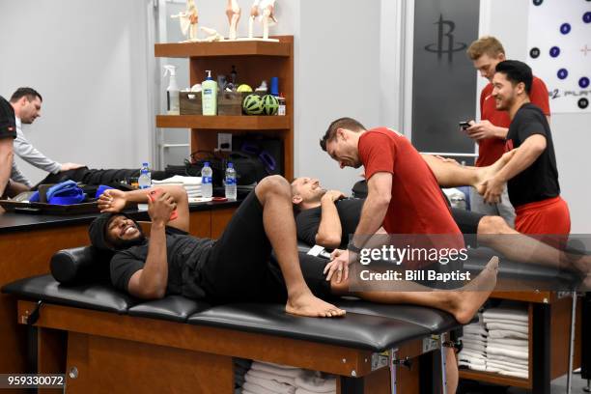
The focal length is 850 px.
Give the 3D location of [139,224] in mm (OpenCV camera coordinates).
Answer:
(-706, 125, 3836)

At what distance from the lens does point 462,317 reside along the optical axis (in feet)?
10.1

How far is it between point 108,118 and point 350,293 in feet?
14.8

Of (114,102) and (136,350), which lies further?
(114,102)

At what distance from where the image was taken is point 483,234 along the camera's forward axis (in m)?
4.10

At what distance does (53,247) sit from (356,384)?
1.70 meters

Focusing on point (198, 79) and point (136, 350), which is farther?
point (198, 79)

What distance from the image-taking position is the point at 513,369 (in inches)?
152

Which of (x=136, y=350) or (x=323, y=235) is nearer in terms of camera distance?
(x=136, y=350)

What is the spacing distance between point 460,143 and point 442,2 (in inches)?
38.4

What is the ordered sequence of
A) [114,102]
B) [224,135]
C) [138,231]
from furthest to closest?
1. [114,102]
2. [224,135]
3. [138,231]

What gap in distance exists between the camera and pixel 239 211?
3197 mm

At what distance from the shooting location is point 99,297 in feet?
10.9

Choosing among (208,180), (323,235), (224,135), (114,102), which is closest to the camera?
(323,235)

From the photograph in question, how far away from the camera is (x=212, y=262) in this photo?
3203mm

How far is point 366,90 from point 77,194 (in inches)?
90.6

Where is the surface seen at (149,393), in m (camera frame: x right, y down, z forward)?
(-0.56, 0.76, 3.26)

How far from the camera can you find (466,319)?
3.07 meters

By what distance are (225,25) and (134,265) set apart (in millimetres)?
2971

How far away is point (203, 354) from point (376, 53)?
10.2 ft

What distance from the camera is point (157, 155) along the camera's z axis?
7457 millimetres

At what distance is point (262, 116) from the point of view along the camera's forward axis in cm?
554

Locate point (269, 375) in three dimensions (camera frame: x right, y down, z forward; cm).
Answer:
(-9, 64, 304)
